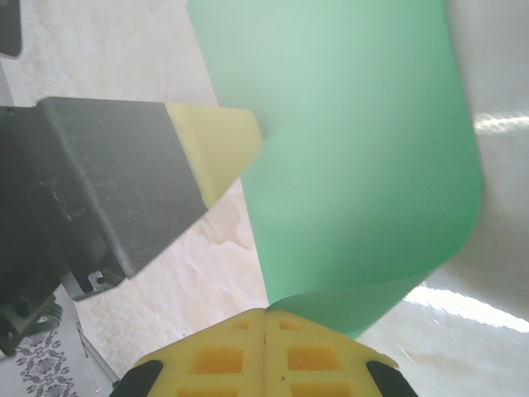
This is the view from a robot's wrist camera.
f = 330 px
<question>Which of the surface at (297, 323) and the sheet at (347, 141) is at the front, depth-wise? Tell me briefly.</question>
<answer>It looks like the surface at (297, 323) is nearer.</answer>
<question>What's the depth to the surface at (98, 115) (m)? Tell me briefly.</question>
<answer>0.08 metres from the camera.</answer>
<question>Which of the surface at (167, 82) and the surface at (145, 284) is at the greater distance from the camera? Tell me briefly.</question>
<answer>The surface at (145, 284), by depth.</answer>
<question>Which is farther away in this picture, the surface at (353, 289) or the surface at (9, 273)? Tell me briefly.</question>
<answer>The surface at (353, 289) lies farther out.</answer>
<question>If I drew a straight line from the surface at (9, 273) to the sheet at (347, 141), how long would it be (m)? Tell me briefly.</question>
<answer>It comes to 0.10 metres.</answer>
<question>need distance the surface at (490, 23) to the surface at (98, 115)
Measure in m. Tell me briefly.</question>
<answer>Best guess: 0.10 metres.</answer>
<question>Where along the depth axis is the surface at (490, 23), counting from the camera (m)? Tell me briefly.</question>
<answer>0.07 metres.</answer>
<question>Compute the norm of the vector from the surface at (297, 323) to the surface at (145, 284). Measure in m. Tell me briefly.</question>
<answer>Roughly 0.24 metres in a straight line.</answer>
